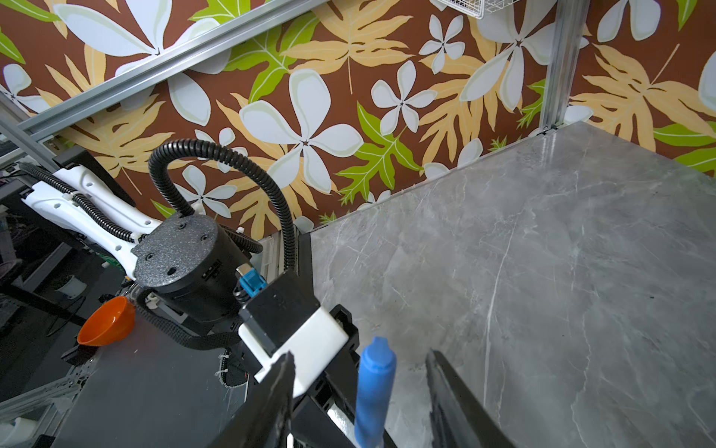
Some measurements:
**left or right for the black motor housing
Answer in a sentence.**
I'm going with left.

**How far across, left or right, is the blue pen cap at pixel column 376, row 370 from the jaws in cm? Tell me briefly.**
0.7 centimeters to the right, approximately.

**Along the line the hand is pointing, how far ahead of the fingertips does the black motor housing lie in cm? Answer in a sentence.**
I'd say 7.7 centimeters.

